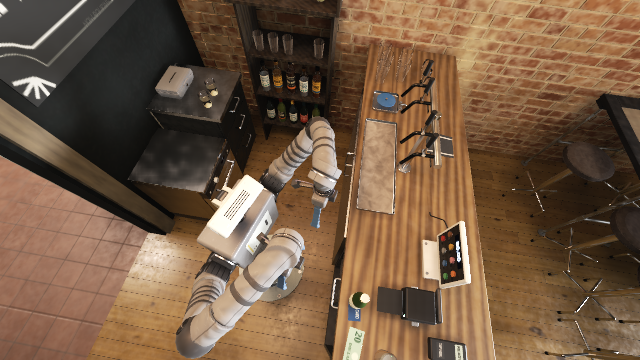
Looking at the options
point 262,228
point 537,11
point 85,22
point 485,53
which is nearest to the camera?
point 262,228

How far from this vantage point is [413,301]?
3.555ft

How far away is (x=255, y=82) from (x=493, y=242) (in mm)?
2582

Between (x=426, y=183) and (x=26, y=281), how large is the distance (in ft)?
10.327

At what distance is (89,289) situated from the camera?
81.49 inches

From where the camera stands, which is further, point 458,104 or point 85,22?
point 458,104

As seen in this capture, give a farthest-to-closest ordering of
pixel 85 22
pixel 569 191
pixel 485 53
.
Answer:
pixel 569 191
pixel 485 53
pixel 85 22

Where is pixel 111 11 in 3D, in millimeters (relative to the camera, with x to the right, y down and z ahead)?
(-1171, -946, 1440)

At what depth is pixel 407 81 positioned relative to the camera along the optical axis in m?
1.817

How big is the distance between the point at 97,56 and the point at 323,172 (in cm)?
156.7

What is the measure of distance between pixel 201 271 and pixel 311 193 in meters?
1.626

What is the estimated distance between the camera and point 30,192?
2433 millimetres

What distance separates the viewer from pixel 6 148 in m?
1.101

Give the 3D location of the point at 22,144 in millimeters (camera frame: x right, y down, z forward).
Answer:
(-1287, -154, 1110)

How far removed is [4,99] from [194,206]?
3.794ft

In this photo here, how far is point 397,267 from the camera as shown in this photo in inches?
47.97

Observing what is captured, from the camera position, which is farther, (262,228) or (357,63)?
(357,63)

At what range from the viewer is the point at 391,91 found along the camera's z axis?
1764 mm

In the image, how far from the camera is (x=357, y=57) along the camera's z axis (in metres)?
2.127

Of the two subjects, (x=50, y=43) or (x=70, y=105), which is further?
(x=70, y=105)

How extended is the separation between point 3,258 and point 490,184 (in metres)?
4.507

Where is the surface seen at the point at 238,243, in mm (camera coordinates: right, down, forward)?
(-318, 248, 1001)

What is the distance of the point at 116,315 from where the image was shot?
1993 millimetres
